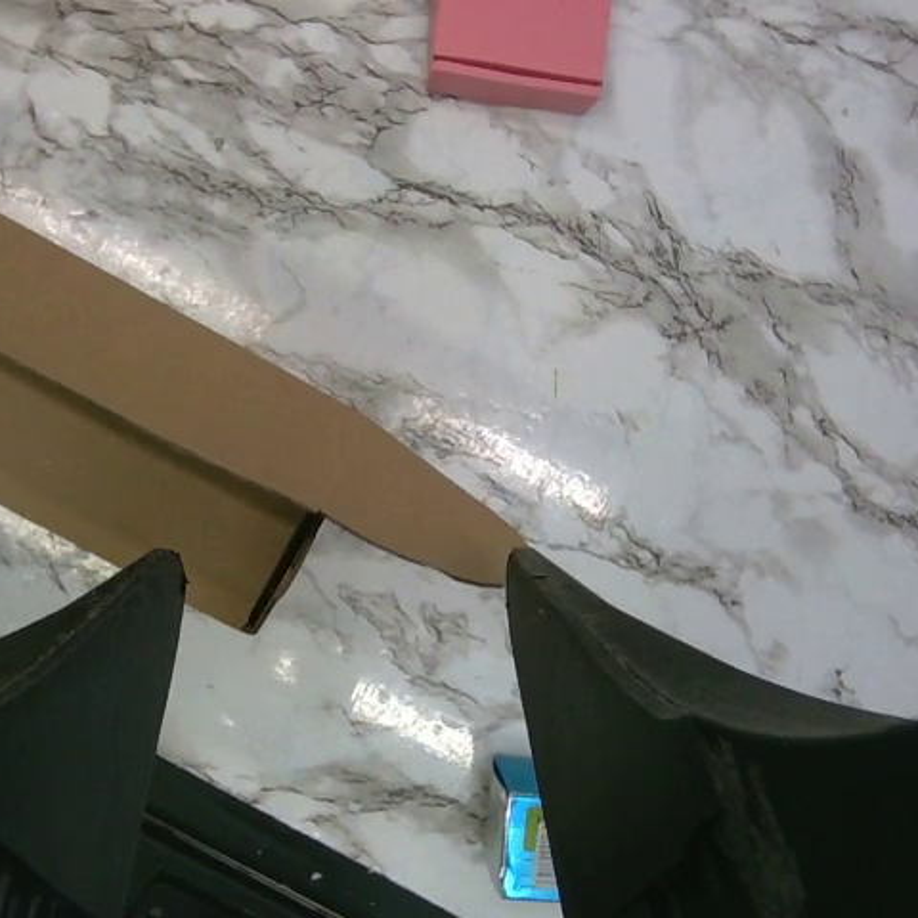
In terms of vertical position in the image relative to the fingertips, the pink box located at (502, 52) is further up.
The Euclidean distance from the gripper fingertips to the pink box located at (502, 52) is 29.5 centimetres.
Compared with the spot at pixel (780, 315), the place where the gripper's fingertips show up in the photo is lower.
